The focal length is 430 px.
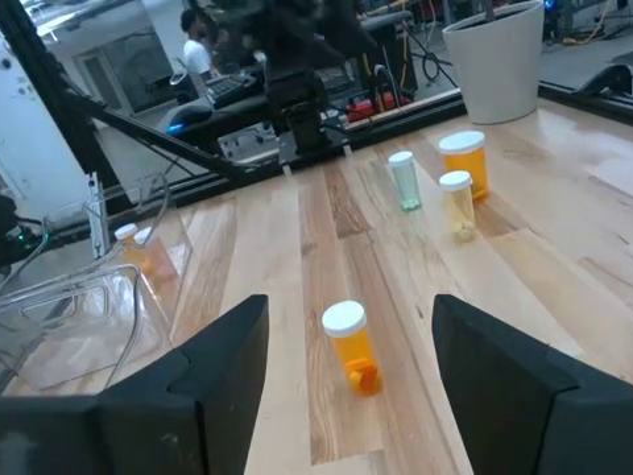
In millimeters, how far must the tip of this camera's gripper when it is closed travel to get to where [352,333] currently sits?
173

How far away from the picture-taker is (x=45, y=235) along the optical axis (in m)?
0.841

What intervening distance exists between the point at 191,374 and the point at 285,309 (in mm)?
389

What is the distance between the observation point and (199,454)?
0.060m

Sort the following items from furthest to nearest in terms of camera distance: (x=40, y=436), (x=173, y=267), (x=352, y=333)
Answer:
(x=173, y=267) → (x=352, y=333) → (x=40, y=436)

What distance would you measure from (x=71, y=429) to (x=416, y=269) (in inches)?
16.70

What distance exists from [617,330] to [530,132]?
455 millimetres

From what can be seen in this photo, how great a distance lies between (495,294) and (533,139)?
0.382 metres

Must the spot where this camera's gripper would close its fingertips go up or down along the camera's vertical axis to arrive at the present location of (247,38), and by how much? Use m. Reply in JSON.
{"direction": "up", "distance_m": 0.256}

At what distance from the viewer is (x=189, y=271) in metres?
0.608

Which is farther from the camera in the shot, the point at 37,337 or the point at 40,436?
the point at 37,337

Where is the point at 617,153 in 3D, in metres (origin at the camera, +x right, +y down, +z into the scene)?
(0.369, -0.102, 0.523)

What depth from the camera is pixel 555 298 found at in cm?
34.3

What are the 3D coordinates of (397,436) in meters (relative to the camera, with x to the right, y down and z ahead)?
(0.053, 0.131, 0.278)

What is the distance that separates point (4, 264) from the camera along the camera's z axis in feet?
2.803

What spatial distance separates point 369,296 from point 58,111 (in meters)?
0.710

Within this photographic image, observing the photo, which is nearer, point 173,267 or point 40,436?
point 40,436

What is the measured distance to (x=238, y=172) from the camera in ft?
2.873

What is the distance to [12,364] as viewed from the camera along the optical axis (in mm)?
456

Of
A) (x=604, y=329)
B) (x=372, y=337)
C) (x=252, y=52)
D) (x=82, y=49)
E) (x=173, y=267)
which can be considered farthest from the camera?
(x=82, y=49)

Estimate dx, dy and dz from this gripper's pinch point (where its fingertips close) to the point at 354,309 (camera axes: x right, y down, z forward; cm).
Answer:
(1.7, 2.9, 17.4)

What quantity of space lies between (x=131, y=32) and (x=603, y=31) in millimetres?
5009

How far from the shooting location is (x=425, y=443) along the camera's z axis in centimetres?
26.8

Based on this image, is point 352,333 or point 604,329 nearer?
point 352,333

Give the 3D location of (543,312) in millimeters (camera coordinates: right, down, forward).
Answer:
(178, 59, 334)

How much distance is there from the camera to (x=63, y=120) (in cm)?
79.0

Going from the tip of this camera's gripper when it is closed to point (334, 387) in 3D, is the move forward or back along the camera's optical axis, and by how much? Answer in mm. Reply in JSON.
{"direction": "forward", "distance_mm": 223}
